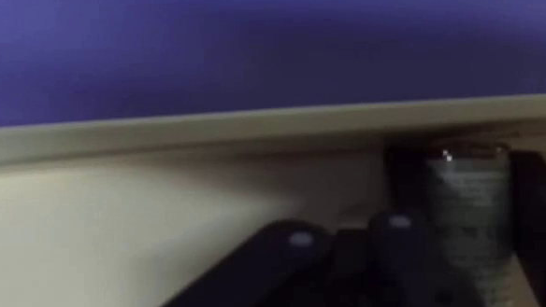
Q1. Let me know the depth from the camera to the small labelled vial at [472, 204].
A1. approx. 14.9 centimeters

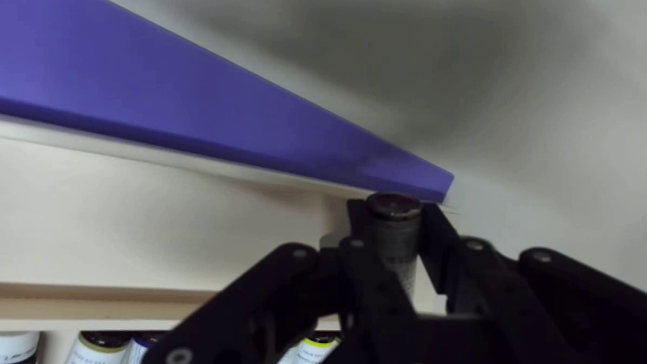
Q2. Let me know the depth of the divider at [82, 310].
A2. approx. 19.7 centimeters

